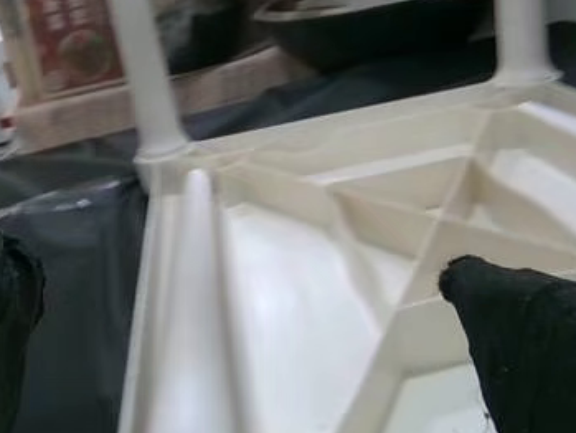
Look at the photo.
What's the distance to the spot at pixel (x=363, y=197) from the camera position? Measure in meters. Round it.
0.44 meters
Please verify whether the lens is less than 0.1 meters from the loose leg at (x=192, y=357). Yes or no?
no
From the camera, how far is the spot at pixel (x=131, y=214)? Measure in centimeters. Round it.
57 centimeters
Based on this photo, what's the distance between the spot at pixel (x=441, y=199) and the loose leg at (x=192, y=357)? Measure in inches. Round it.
9 inches
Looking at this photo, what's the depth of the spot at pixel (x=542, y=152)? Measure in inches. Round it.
21 inches
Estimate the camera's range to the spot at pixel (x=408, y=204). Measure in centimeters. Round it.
46 centimeters
